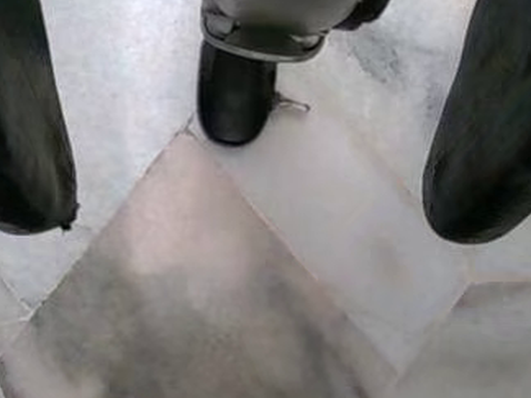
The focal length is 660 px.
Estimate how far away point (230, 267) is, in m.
0.624
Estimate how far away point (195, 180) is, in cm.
61.9
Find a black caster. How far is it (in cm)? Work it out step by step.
Position in the image: (236, 84)
Edges: (197, 92), (274, 98)
Span in the image = √((274 − 197)² + (98 − 92)²) = 77 px
Actual span ≈ 6.7 cm
Distance = focal length × actual span ÷ span in the image = 660 × 6.7 ÷ 77 = 57.4 cm
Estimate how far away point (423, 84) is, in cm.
62.2
